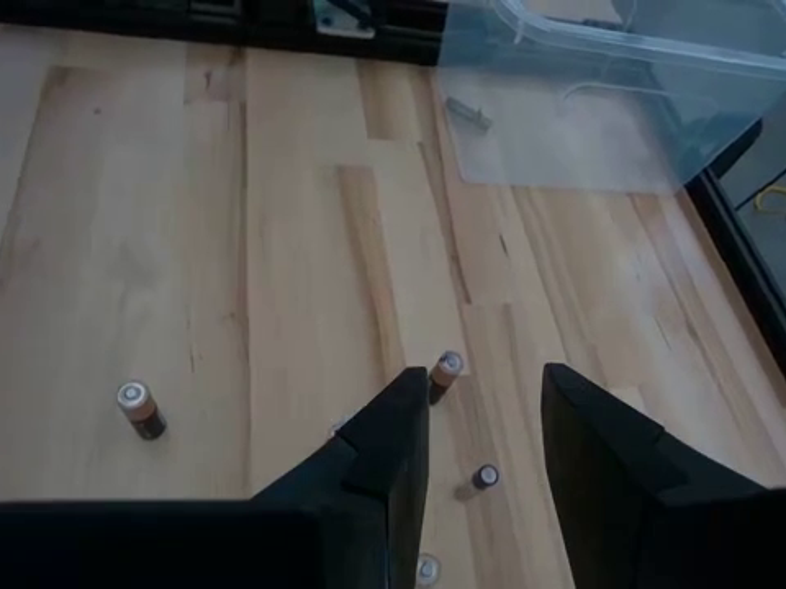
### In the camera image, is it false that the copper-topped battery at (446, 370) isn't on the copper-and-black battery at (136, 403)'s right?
Yes

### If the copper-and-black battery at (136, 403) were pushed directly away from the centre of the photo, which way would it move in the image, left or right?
Left

